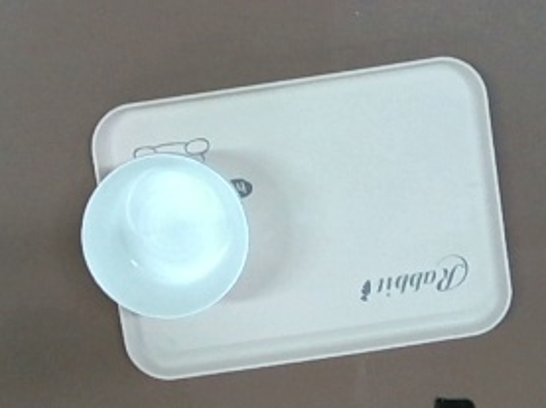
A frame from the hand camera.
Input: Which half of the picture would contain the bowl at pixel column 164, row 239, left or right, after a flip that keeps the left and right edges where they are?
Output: left
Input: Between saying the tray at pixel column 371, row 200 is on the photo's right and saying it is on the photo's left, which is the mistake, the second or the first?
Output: the second
